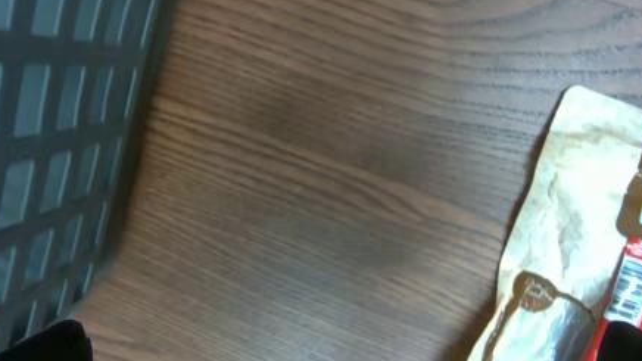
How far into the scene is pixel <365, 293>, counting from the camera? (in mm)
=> 286 mm
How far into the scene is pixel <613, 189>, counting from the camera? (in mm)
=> 232 mm
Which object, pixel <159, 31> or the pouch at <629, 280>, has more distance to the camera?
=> pixel <159, 31>
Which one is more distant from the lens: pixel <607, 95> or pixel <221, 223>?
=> pixel <221, 223>
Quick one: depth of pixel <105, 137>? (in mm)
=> 237 mm
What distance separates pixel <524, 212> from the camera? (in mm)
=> 253 mm
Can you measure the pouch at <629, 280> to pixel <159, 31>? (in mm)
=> 276 mm
